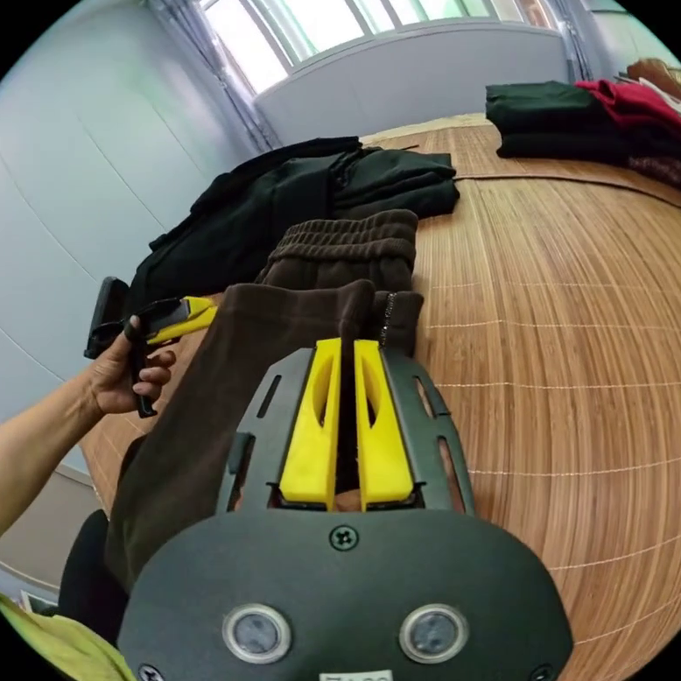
I'd like to know which is nearer the camera: the waistband seen at [348, 242] or pixel [220, 179]. Tell me briefly.
Answer:
Looks like the waistband seen at [348, 242].
The waistband seen at [348, 242] and pixel [529, 349]: distance? No need to be exact. Tell me briefly.
Answer:
Looks like 205 millimetres.
How far would I have to move to get from pixel [298, 209] to pixel [551, 248] in a straight line? No need to be exact. Tell me briefly.
Answer:
Roughly 388 millimetres.
Tell me the distance between the camera and pixel [387, 150]. No need to be exact. Tell me briefly.
Answer:
It's 416 millimetres away.
